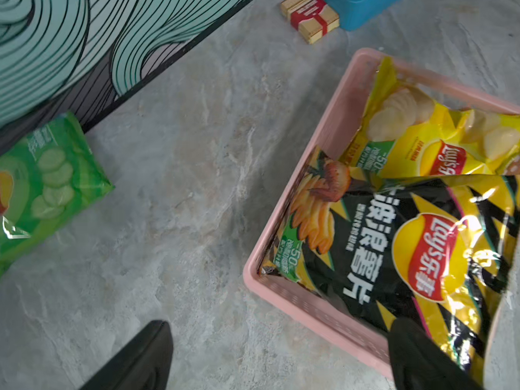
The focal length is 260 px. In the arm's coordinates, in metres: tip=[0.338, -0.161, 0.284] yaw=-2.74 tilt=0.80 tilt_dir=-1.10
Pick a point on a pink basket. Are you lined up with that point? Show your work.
Pink basket: pixel (336, 326)
Where the gripper would land if it went straight down: (294, 294)
Gap right in the image ~ 0.049 m
Gap up in the image ~ -0.033 m
Image right, in the arm's axes = (cos(yaw), sin(yaw)) = (cos(-2.74), sin(-2.74)) = (-0.920, -0.391)
Image up, in the arm's axes = (-sin(yaw), cos(yaw)) = (0.391, -0.920)
Move = gap right * image right + gap up * image up = 0.049 * (-0.920, -0.391) + (-0.033) * (0.391, -0.920) = (-0.058, 0.011) m
Goal = tip + move = (0.338, -0.161) + (-0.058, 0.011) = (0.280, -0.150) m
Length of the move = sqrt((-0.058)**2 + 0.011**2) = 0.059 m
Lined up (within 0.02 m)? 0.059 >= 0.02, so no
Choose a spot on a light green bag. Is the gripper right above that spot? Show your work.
Light green bag: pixel (40, 184)
Where the gripper would land if it went straight down: (294, 294)
Gap right in the image ~ -0.342 m
Gap up in the image ~ 0.136 m
Image right, in the arm's axes = (cos(yaw), sin(yaw)) = (cos(-2.74), sin(-2.74)) = (-0.920, -0.391)
Image up, in the arm's axes = (-sin(yaw), cos(yaw)) = (0.391, -0.920)
Move = gap right * image right + gap up * image up = -0.342 * (-0.920, -0.391) + 0.136 * (0.391, -0.920) = (0.368, 0.009) m
Goal = tip + move = (0.338, -0.161) + (0.368, 0.009) = (0.706, -0.152) m
Length of the move = sqrt(0.368**2 + 0.009**2) = 0.368 m
Lined up (within 0.02 m)? 0.368 >= 0.02, so no
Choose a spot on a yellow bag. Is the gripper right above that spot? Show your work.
Yellow bag: pixel (410, 141)
Where the gripper would land if it went straight down: (294, 294)
Gap right in the image ~ 0.154 m
Gap up in the image ~ 0.174 m
Image right, in the arm's axes = (cos(yaw), sin(yaw)) = (cos(-2.74), sin(-2.74)) = (-0.920, -0.391)
Image up, in the arm's axes = (-sin(yaw), cos(yaw)) = (0.391, -0.920)
Move = gap right * image right + gap up * image up = 0.154 * (-0.920, -0.391) + 0.174 * (0.391, -0.920) = (-0.074, -0.220) m
Goal = tip + move = (0.338, -0.161) + (-0.074, -0.220) = (0.264, -0.381) m
Length of the move = sqrt((-0.074)**2 + (-0.220)**2) = 0.232 m
Lined up (within 0.02 m)? 0.232 >= 0.02, so no
